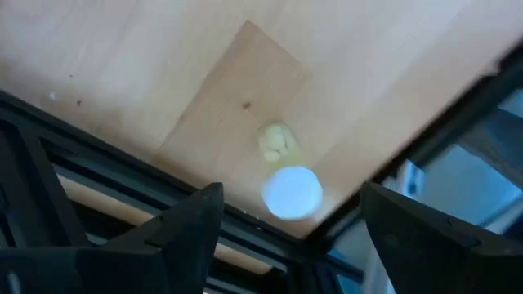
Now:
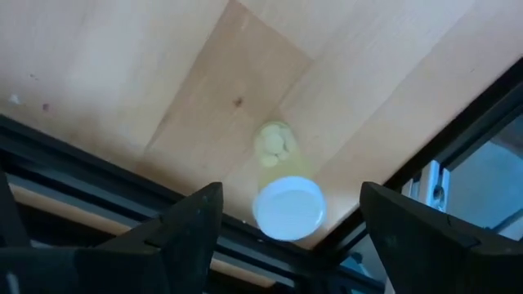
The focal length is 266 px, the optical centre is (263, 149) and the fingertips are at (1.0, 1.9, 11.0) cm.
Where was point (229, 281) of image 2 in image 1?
[232, 268]
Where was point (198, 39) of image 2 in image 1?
[215, 52]
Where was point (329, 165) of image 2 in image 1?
[322, 161]
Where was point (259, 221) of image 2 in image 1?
[261, 208]
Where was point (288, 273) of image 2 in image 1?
[282, 259]
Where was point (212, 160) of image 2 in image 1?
[221, 155]
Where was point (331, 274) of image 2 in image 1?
[319, 260]
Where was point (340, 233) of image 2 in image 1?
[327, 225]
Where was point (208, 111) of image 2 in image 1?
[220, 112]
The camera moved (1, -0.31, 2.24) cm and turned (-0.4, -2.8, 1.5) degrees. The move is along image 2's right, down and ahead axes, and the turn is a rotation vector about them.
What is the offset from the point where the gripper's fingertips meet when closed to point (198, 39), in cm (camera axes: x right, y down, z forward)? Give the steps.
Same point in image 1: (215, 52)
Lens distortion: small
Without the rotation = (215, 52) rotated by (0.4, 2.8, -1.5) degrees = (226, 52)
Disparity in x = 226 - 198 = 28 px
Pixels from centre = 226 - 263 = -37 px
Depth = (focal length · move right - pixels from centre · move ahead) / disparity = (266 · 1 - (-37) · 2.24) / 28 = (266 - (-82.88)) / 28 = 348.88 / 28 = 12.5 cm
Right of the camera = (x - centre x) · depth / focal length = (198 - 263) · 12.5 / 266 = -3.1 cm
Down from the camera = (y - centre y) · depth / focal length = (39 - 149) · 12.5 / 266 = -5.2 cm
Offset = (right, down, depth) - fingertips = (-3.1, -5.2, 12.5) - (1.0, 1.9, 11.0) = (-4.1, -7.1, 1.5) cm
Between the fingers? no
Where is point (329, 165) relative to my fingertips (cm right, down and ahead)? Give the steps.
Same point in image 1: (322, 161)
Lens distortion: small
Without the rotation = (322, 161) rotated by (0.4, 2.8, -1.5) degrees = (336, 158)
Disparity in x = 336 - 329 = 7 px, too small to triangulate
Depth ≈ 16.5 cm
Right of the camera = (x - centre x) · depth / focal length = (329 - 263) · 16.5 / 266 = 4.1 cm
Down from the camera = (y - centre y) · depth / focal length = (165 - 149) · 16.5 / 266 = 1.0 cm
Offset = (right, down, depth) - fingertips = (4.1, 1.0, 16.5) - (1.0, 1.9, 11.0) = (3.1, -0.9, 5.5) cm
Between the fingers? no
